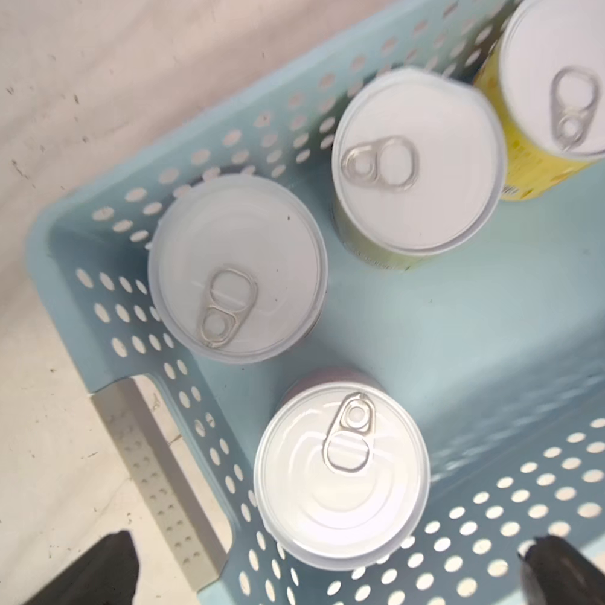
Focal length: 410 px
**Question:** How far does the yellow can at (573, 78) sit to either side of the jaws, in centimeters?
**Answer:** To line the gripper up with the yellow can at (573, 78), it needs to move 10.5 centimeters right.

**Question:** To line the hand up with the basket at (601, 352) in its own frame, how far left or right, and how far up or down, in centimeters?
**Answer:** To center the basket at (601, 352) on the tool axis, the gripper moves 15.7 centimeters right and 3.3 centimeters down.

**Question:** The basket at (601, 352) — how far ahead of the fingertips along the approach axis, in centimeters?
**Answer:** To be level with the basket at (601, 352), the gripper must still advance 14.7 centimeters.

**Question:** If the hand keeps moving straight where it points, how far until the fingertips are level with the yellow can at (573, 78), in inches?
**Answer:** Along where the gripper points, the separation between its tips and the yellow can at (573, 78) is 5.7 inches.

